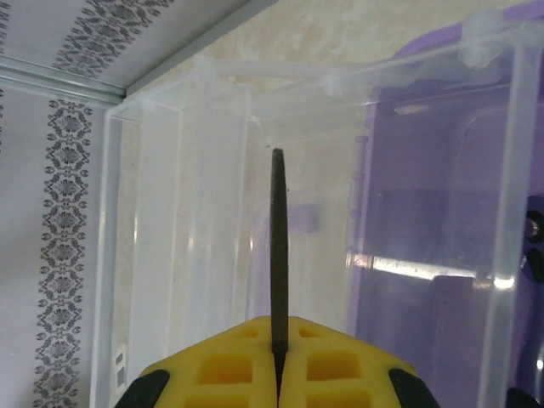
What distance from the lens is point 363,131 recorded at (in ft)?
0.711

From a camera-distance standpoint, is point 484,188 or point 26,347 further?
point 26,347

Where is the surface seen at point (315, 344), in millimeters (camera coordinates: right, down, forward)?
(10, 30, 73)

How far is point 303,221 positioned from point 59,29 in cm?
42.4

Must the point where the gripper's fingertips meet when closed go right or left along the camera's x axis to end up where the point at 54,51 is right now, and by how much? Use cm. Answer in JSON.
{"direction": "left", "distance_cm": 32.7}

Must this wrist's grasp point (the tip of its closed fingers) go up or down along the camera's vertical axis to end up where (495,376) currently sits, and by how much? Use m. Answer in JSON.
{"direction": "down", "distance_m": 0.044}

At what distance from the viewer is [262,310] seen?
0.287 m

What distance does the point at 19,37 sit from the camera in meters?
0.459

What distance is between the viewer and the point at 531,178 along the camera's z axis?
5.87 inches

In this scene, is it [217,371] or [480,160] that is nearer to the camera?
[217,371]

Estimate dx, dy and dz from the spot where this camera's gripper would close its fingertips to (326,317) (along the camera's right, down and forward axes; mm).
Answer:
(38, 42, 141)

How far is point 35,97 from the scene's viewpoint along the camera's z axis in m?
0.571

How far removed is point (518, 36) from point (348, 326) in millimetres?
185

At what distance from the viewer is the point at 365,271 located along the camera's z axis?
212 millimetres

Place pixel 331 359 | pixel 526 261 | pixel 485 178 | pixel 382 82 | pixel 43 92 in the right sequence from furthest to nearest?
1. pixel 43 92
2. pixel 485 178
3. pixel 526 261
4. pixel 382 82
5. pixel 331 359

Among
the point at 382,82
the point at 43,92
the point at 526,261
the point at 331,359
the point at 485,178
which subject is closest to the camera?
the point at 331,359

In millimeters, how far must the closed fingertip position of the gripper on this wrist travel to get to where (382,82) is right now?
90

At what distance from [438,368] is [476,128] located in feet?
0.413

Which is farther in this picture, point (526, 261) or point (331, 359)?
point (526, 261)

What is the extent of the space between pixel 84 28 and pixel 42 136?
0.816 feet

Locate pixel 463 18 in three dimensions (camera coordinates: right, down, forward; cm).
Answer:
(10.0, -9.9, 17.3)

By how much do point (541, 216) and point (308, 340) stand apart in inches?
4.89

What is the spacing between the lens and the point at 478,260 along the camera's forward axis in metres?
0.164

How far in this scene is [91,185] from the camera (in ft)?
2.083

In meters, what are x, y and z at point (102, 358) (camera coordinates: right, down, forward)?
(-0.333, 0.295, 0.649)

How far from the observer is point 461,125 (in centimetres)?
17.2

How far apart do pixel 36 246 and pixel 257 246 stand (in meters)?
0.493
